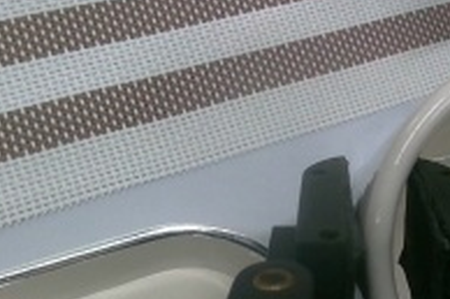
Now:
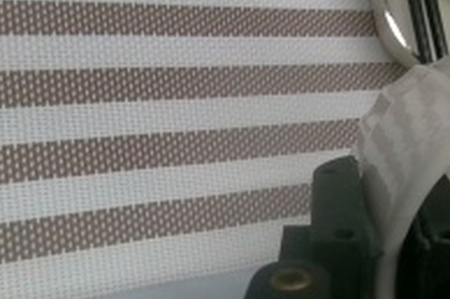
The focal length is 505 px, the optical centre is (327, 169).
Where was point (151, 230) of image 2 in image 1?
[93, 126]
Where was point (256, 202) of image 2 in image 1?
[231, 75]
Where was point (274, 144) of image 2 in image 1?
out of view
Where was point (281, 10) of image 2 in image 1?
out of view
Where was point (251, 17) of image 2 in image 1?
out of view
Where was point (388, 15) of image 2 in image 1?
out of view
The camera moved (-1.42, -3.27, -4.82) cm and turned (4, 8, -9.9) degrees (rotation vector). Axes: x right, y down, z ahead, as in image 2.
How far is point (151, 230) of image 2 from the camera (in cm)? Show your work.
Same point in image 1: (93, 126)
Lens distortion: small
Corrected for the turn = (93, 126) rotated by (-4, -8, 9.9) degrees = (12, 111)
Disparity in x = 12 - 151 = -139 px
Pixels from centre = 12 - 327 = -315 px
Depth = (focal length × move right - pixels from centre × move ahead) / disparity = (505 × (-1.42) - (-315) × (-4.82)) / (-139) = (-717.1 - 1518.3) / (-139) = -2235.4 / (-139) = 16.1 cm
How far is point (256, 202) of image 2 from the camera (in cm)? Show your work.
Same point in image 1: (231, 75)
Lens distortion: small
Corrected for the turn = (231, 75) rotated by (-4, -8, 9.9) degrees = (173, 87)
Disparity in y = 87 - 202 = -115 px
Pixels from centre = 87 - 169 = -82 px
Depth = (focal length × move down - pixels from centre × move ahead) / disparity = (505 × (-3.27) - (-82) × (-4.82)) / (-115) = (-1651.35 - 395.24) / (-115) = -2046.59 / (-115) = 17.8 cm
